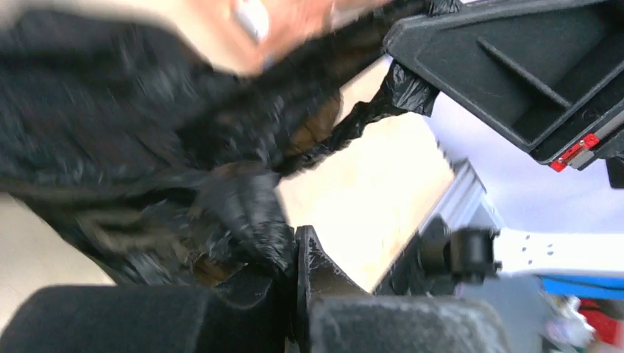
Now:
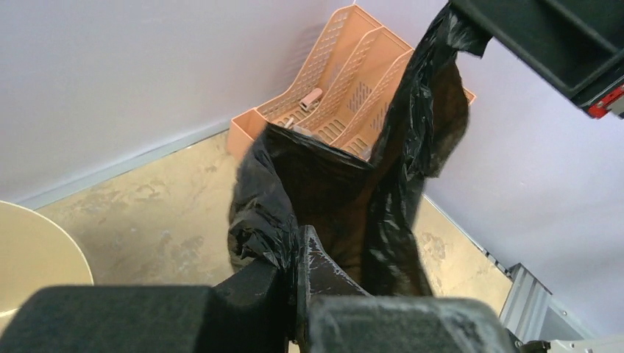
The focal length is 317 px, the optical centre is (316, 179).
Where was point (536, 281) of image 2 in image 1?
[476, 178]
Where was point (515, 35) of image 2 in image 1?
moved
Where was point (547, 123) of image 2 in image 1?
out of view
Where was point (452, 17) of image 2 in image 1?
moved
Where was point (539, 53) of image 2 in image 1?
moved
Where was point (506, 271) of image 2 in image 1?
[451, 165]
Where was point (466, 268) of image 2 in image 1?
[414, 153]
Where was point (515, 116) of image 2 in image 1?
out of view
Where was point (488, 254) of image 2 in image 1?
[439, 143]
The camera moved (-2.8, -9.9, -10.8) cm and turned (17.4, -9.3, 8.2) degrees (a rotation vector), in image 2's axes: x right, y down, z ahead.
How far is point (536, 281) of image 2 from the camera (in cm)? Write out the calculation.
Same point in image 1: (476, 178)
Lens distortion: small
With the camera's turn undone = (476, 178) rotated by (-17.4, 9.3, -8.2) degrees = (560, 251)
Shift in y = 251 - 281 = -30 px
Pixels from centre = 251 - 179 = 72 px
Depth = (focal length * move down - pixels from centre * move ahead) / shift = (317 * (-9.9) - 72 * (-10.8)) / (-30) = (-3138.3 - (-777.6)) / (-30) = -2360.7 / (-30) = 78.7 cm
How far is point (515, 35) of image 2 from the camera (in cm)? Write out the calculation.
Same point in image 1: it moved, so can't triangulate
Depth by eye ~ 15.0 cm
